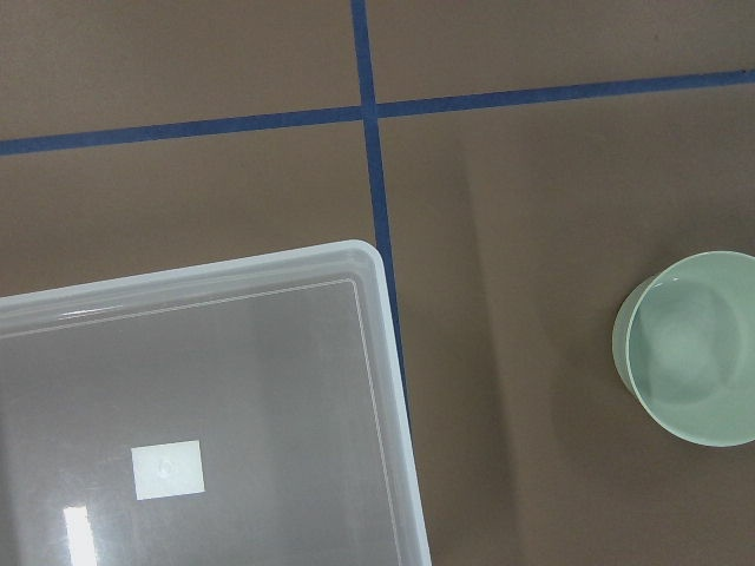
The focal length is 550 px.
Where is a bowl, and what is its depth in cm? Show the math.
Pixel: (696, 355)
Edge pixels: (683, 260), (683, 439)
Size in the image = 439 − 260 = 179 px
Actual size ≈ 11.6 cm
Distance from the camera = focal length × actual size / size in the image = 550 × 11.6 / 179 = 35.6 cm
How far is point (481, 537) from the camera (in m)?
0.371
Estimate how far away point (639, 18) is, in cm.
38.0
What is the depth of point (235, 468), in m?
0.365
